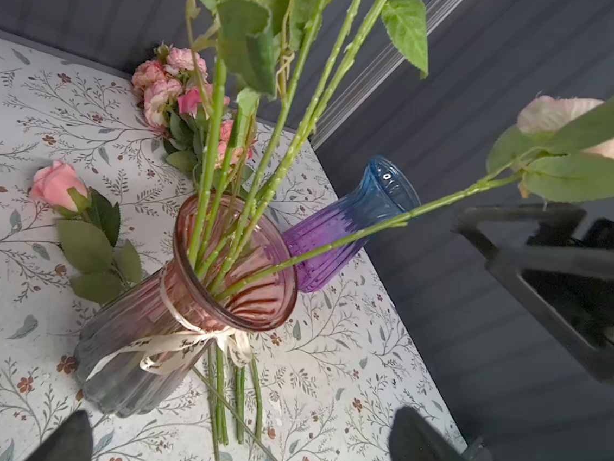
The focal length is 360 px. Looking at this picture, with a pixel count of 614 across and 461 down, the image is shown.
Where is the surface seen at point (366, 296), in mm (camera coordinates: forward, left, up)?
(764, -111, -121)

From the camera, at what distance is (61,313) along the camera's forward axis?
329 mm

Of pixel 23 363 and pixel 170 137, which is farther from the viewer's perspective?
pixel 170 137

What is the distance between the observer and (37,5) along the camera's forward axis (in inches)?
18.30

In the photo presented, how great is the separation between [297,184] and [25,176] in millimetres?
530

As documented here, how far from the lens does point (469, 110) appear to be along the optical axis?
0.808 m

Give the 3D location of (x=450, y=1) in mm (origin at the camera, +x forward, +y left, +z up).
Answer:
(815, -290, 446)

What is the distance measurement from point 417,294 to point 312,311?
1.098 ft

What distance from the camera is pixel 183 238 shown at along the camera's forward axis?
0.698 feet

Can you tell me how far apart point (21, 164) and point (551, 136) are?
50.2cm

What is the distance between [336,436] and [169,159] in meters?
0.437

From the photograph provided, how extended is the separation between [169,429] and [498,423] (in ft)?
2.142

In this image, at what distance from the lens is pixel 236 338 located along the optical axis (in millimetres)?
266

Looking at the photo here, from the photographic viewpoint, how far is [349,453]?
20.32 inches

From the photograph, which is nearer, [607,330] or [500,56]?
[607,330]

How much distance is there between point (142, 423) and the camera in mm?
338

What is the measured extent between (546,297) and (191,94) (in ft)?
1.589

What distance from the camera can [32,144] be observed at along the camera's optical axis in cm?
39.3

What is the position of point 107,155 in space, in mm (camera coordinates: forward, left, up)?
(468, 280, 99)

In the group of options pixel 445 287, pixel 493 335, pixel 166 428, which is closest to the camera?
pixel 166 428

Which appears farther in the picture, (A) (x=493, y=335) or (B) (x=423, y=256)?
(B) (x=423, y=256)

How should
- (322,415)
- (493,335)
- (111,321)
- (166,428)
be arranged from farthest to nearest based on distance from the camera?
(493,335) > (322,415) > (166,428) > (111,321)

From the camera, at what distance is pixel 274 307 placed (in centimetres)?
24.8
